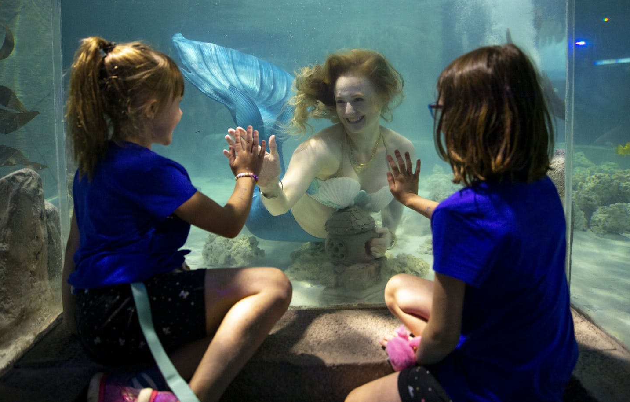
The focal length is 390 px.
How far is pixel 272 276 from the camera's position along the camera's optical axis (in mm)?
1390

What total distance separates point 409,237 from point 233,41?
17304 millimetres

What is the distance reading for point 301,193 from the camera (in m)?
2.67

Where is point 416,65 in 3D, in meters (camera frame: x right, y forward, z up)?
(5.98, 22.89, 7.97)

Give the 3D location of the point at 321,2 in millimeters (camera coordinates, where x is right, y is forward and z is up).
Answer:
(231, 14484, 7369)

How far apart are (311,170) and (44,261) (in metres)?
1.63

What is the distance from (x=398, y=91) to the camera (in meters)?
2.88

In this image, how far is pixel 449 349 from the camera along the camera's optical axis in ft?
3.68

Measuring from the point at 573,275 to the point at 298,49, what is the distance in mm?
23872

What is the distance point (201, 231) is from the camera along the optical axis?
18.0ft

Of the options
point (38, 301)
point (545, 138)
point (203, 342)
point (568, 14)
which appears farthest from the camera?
point (568, 14)

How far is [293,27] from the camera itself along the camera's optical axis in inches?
736

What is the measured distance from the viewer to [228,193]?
9.90m

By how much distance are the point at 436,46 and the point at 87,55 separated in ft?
69.9

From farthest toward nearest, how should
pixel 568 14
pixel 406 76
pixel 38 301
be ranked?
pixel 406 76 > pixel 568 14 > pixel 38 301

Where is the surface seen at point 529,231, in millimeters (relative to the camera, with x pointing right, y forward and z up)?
(567, 1028, -81)

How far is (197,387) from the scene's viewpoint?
46.8 inches

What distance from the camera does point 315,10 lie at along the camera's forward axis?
51.4 feet

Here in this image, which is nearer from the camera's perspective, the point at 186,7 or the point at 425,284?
the point at 425,284

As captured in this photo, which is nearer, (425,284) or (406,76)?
(425,284)

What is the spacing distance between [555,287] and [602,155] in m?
5.02

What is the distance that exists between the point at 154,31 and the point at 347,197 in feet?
63.6

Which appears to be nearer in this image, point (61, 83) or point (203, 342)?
point (203, 342)
